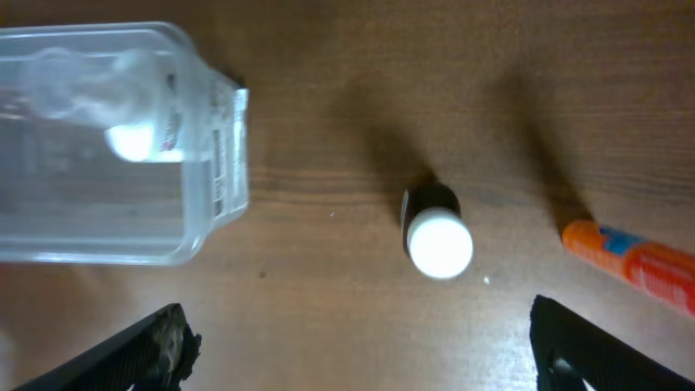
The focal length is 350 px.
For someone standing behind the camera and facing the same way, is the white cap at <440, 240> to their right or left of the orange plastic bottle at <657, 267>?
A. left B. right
A.
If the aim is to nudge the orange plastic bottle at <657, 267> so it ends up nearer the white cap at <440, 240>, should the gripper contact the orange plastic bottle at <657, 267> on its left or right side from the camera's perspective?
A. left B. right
B.
